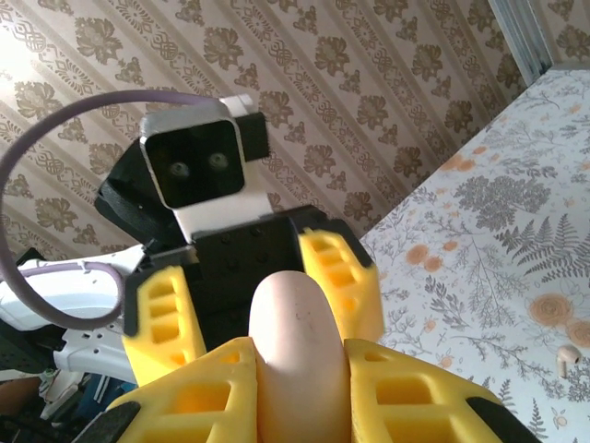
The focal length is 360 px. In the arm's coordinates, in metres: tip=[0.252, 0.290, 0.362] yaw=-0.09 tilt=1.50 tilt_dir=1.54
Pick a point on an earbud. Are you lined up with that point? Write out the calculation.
Earbud: at (568, 354)
Going straight down, the gripper lands at: (302, 358)
Gap right in the picture ≈ 0.074 m
Gap up in the picture ≈ 0.169 m
Picture right, in the arm's axes = (cos(yaw), sin(yaw)) = (cos(-0.09), sin(-0.09)) = (0.996, -0.090)
Picture up, in the arm's axes = (-sin(yaw), cos(yaw)) = (0.090, 0.996)
Move = gap right · picture right + gap up · picture up = 0.074 · (0.996, -0.090) + 0.169 · (0.090, 0.996) = (0.089, 0.162) m
New position = tip + move = (0.252, 0.290) + (0.089, 0.162) = (0.341, 0.452) m
Distance to move = √(0.089² + 0.162²) = 0.185 m
Lined up (within 0.02 m)? 0.185 ≥ 0.02, so no
